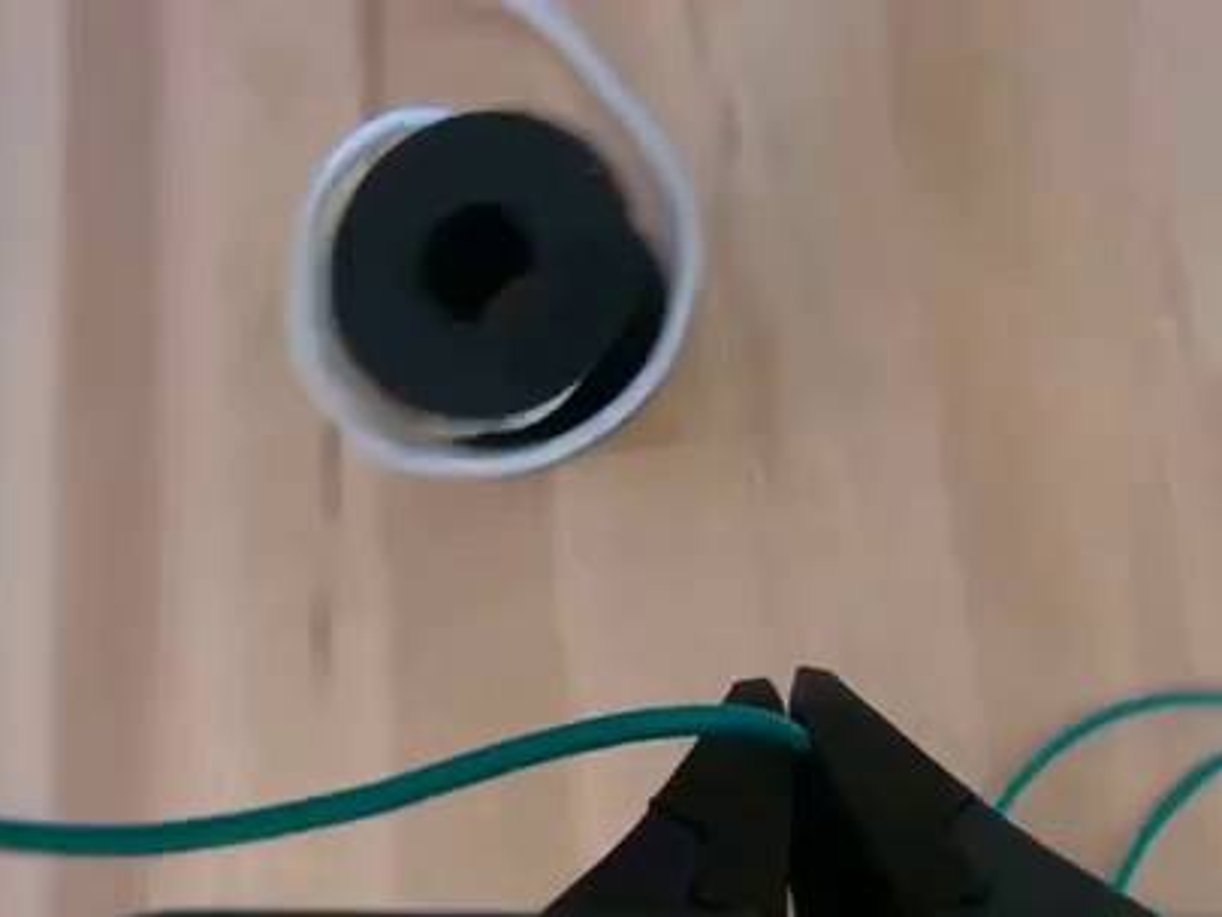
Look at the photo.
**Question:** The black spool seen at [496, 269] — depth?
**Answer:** 20.6 centimetres, roughly.

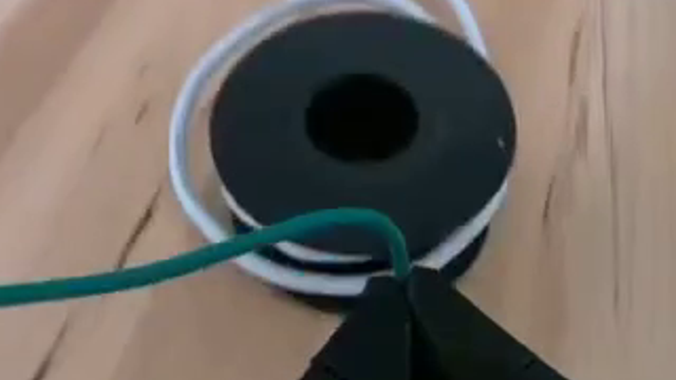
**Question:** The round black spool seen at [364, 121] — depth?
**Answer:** 16.1 centimetres, roughly.

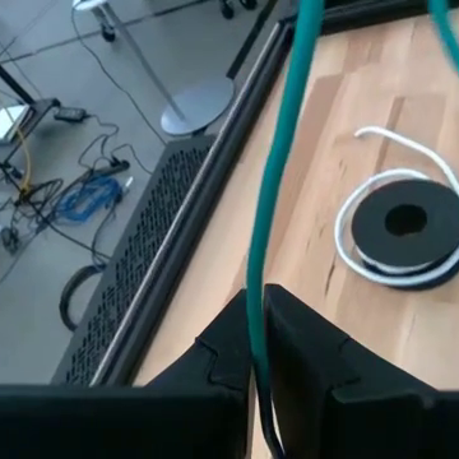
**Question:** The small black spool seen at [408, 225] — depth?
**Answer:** 26.5 centimetres, roughly.

